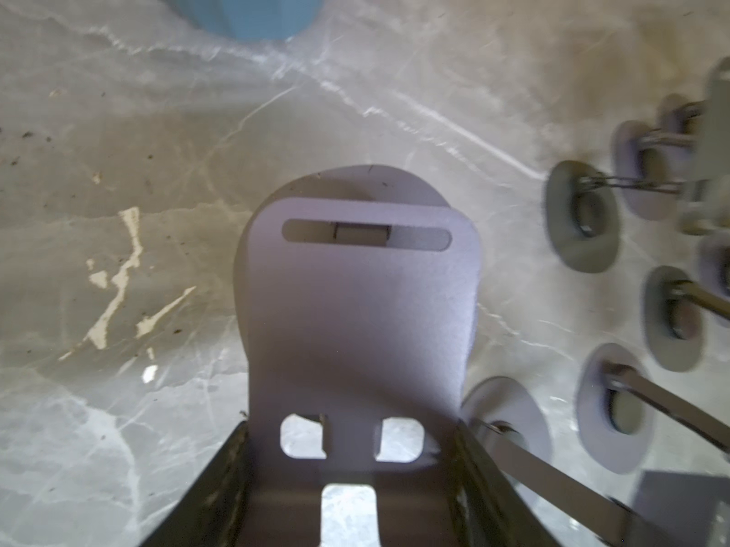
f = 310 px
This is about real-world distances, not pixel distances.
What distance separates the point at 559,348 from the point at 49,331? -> 292 millimetres.
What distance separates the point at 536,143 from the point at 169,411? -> 283 millimetres.
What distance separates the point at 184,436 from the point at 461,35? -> 285 millimetres.
